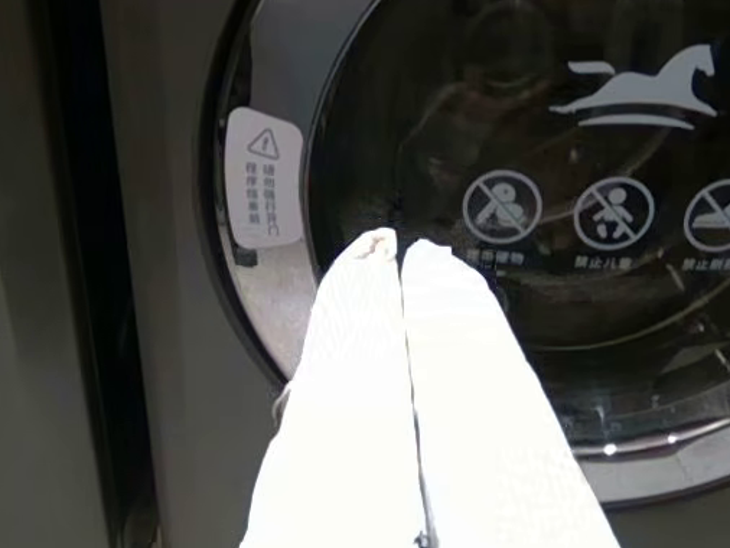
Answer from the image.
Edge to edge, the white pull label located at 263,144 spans 49mm.
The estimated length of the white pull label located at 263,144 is 90mm.
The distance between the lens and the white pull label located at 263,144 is 608mm.
